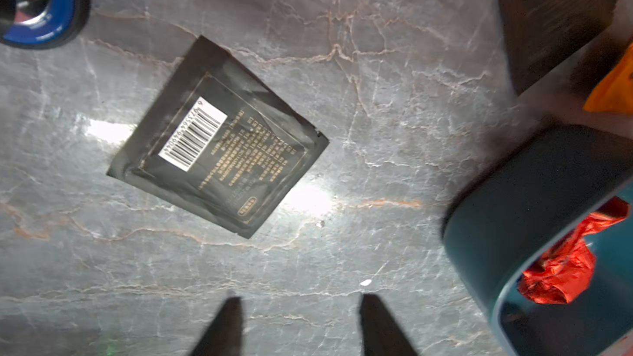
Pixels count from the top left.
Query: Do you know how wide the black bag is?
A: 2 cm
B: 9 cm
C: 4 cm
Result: B: 9 cm
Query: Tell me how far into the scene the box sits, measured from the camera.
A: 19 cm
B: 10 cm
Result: A: 19 cm
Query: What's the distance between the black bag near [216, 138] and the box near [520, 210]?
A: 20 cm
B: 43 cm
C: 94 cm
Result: A: 20 cm
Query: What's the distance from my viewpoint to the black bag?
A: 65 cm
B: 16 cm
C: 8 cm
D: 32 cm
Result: B: 16 cm
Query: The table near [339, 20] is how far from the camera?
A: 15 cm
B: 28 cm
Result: A: 15 cm
